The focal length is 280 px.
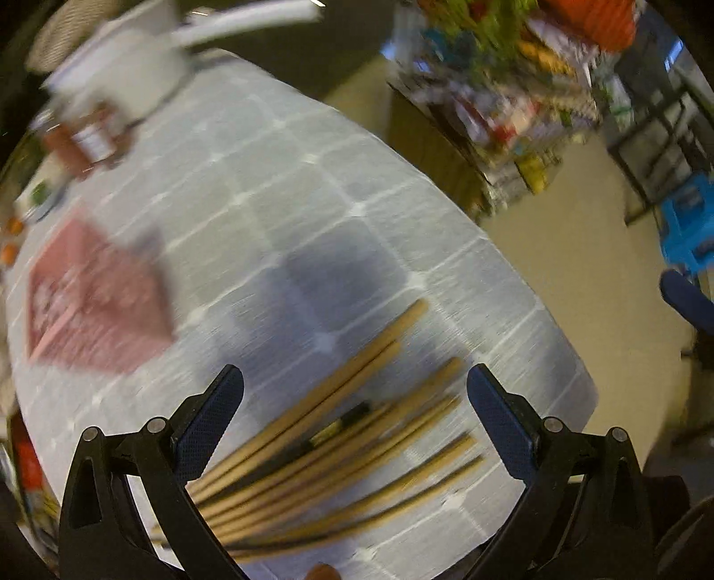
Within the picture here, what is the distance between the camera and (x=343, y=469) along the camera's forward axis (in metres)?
0.142

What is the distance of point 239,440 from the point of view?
5.93 inches

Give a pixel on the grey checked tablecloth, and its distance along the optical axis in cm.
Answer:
[277,188], 21.0 cm

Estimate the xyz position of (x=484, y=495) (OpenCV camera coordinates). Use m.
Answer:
(0.088, 0.141, 0.136)

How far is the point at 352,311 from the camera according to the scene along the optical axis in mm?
178

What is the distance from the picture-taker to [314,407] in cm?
15.9

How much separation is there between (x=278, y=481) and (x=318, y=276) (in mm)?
141

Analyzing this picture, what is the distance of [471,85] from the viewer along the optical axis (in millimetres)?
276

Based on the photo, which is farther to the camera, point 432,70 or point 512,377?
point 432,70

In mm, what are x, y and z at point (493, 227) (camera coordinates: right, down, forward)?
(320, -151, 574)

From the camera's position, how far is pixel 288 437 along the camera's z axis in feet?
0.498

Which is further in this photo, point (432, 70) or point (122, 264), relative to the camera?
point (432, 70)

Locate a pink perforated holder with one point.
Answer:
[98, 304]

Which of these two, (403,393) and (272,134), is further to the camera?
(272,134)

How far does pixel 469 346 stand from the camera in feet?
0.556

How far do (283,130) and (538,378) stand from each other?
31.2 cm

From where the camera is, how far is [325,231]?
197mm

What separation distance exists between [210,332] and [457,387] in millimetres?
171

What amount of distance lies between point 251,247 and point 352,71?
2.970ft
